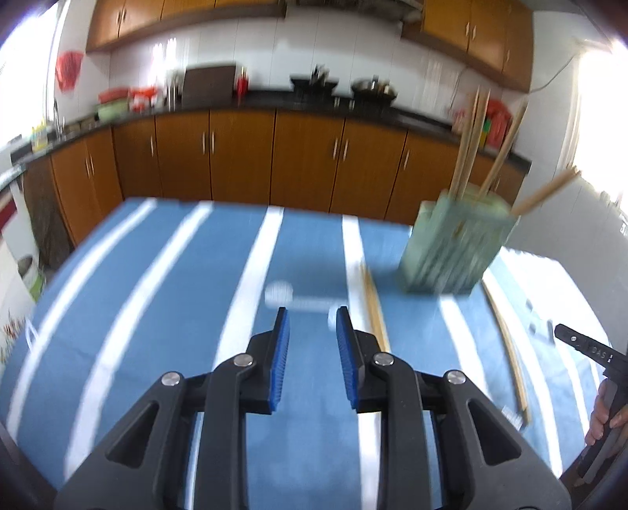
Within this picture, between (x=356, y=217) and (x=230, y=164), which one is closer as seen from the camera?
(x=230, y=164)

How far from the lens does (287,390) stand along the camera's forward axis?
18.9 centimetres

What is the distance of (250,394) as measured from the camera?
6.4 centimetres

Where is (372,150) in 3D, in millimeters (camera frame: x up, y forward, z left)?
(617, 1290, -345)

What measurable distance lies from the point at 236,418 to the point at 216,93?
1.976 metres

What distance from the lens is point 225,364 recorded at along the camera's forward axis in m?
0.072

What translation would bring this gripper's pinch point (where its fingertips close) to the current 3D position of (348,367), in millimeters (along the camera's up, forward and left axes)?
(-7, -48, -13)

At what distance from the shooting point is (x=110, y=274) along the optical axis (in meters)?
0.248

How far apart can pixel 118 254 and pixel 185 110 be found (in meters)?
1.217

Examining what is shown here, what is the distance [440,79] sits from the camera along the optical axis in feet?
4.563

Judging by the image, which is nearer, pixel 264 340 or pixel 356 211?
pixel 264 340

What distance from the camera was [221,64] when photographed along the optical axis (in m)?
1.274

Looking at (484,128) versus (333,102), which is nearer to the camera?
(333,102)

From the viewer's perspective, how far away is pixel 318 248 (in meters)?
0.359

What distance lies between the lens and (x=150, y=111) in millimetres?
1102

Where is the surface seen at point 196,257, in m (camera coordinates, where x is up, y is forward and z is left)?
(-0.001, 0.308, 0.162)

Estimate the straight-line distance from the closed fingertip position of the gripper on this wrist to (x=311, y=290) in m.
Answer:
0.161

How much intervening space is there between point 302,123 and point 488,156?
129.3 centimetres

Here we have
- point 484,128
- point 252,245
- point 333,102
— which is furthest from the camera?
point 484,128

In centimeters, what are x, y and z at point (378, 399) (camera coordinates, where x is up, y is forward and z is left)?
(-4.5, 6.4, -2.0)

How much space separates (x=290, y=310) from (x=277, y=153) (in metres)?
1.221

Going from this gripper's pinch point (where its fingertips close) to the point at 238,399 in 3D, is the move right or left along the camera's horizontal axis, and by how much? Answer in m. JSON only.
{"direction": "left", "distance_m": 0.021}

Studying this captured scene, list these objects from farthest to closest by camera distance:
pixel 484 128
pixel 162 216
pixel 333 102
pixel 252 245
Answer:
1. pixel 484 128
2. pixel 333 102
3. pixel 162 216
4. pixel 252 245

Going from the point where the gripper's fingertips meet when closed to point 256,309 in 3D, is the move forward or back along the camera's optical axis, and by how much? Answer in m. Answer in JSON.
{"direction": "forward", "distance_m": 0.127}

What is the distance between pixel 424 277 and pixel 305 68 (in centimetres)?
180.6

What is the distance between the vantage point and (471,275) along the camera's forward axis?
289mm

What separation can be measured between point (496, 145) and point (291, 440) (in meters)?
2.187
